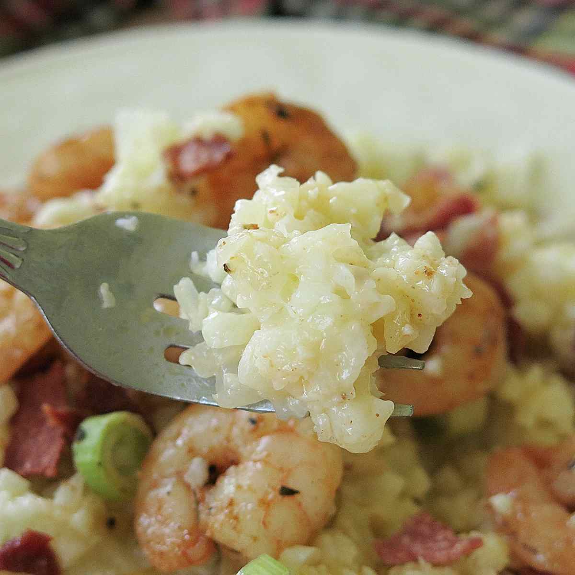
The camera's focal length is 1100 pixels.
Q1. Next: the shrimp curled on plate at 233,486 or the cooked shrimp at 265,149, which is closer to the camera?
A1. the shrimp curled on plate

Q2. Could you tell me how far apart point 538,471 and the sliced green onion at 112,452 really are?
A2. roughly 79mm

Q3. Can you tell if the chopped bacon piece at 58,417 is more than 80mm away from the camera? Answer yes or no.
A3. yes

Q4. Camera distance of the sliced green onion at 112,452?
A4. roughly 194mm

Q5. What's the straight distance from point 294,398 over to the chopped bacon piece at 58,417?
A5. roughly 58mm

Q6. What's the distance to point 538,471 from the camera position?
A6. roughly 205mm

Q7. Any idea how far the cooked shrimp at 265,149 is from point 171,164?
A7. roughly 19mm

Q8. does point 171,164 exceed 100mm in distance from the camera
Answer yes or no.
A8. yes

